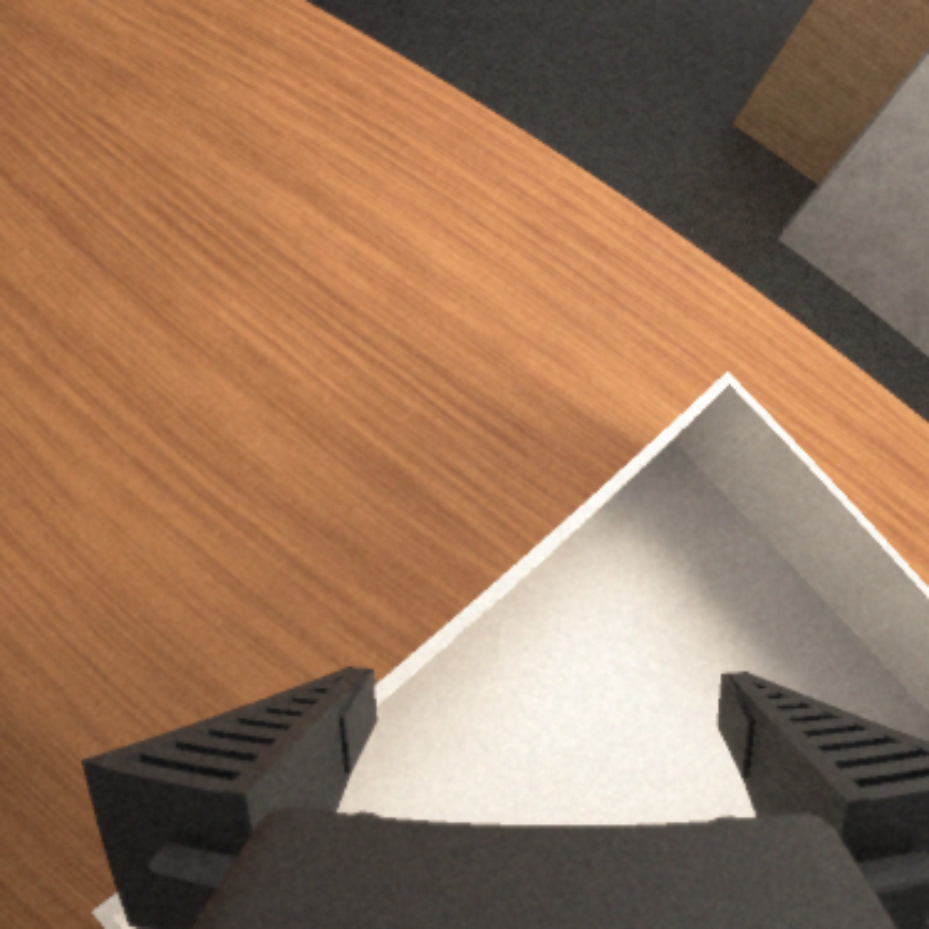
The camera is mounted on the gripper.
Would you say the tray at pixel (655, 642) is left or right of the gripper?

right

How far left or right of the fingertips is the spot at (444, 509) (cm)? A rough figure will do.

Roughly 3 cm to the left.

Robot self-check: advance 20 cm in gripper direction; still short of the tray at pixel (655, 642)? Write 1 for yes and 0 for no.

0

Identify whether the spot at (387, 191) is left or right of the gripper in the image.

The answer is left.

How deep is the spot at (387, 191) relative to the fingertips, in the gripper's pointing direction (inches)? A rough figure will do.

Looks like 6 in.

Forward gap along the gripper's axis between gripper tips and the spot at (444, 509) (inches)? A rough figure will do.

Roughly 4 in.

